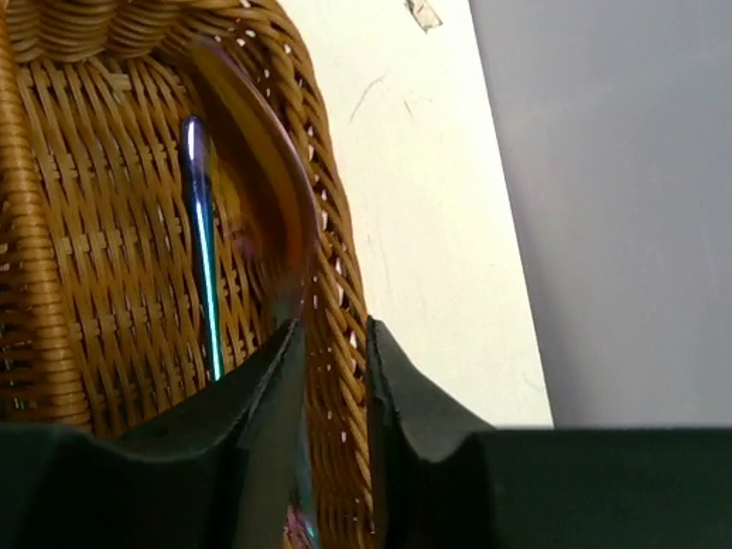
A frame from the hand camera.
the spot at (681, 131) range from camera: 30.1 centimetres
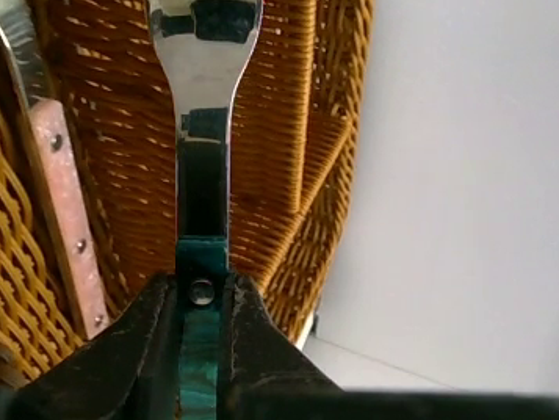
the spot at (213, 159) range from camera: 12.2 centimetres
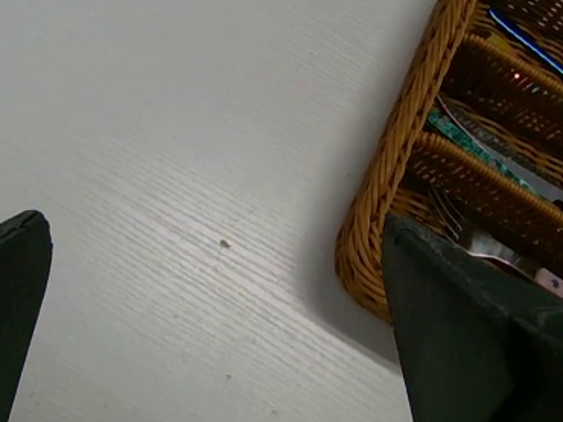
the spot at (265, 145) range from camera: 40.5 centimetres
